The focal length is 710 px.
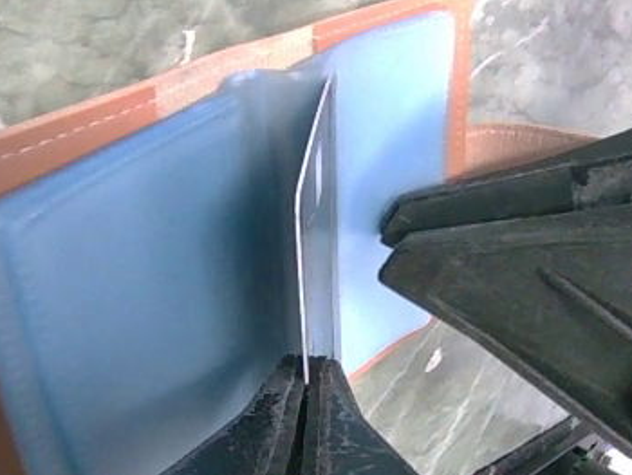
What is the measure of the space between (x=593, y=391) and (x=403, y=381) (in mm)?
82

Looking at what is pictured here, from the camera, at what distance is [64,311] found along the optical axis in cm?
11.0

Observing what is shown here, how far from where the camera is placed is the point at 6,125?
11.0 centimetres

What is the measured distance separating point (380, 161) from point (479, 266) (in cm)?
3.8

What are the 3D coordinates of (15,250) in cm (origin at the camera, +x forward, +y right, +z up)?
(10.1, -4.3, -0.2)

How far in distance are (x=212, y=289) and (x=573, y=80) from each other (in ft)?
0.604

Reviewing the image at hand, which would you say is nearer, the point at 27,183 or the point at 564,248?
the point at 27,183

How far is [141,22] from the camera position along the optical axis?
122 millimetres

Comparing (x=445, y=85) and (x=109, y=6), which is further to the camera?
(x=445, y=85)

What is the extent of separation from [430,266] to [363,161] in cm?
3.1

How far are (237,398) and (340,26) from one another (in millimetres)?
83

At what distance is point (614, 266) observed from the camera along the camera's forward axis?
155 mm

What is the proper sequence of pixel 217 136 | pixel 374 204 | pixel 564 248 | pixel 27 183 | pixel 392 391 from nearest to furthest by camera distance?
pixel 27 183, pixel 217 136, pixel 564 248, pixel 374 204, pixel 392 391

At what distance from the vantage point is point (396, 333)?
21.4cm

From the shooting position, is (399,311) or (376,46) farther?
(399,311)

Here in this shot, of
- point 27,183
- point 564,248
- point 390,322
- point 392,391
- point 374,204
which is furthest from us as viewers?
point 392,391

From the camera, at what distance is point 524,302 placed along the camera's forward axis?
0.532 ft

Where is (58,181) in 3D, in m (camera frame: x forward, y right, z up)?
(0.107, -0.038, 0.008)

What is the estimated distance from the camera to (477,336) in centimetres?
16.7

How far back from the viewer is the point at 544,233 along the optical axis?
15.3 centimetres

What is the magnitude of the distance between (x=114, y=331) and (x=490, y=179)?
0.338ft

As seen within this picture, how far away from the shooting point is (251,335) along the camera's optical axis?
146 mm

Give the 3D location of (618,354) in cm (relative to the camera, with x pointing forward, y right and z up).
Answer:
(16.4, 7.2, -2.8)
